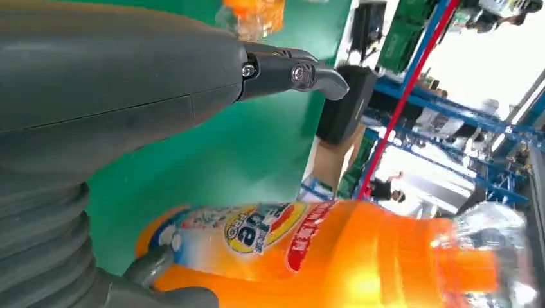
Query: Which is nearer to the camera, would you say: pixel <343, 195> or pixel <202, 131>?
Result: Pixel <202, 131>.
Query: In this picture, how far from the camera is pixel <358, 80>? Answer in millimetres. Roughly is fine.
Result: About 833 millimeters.
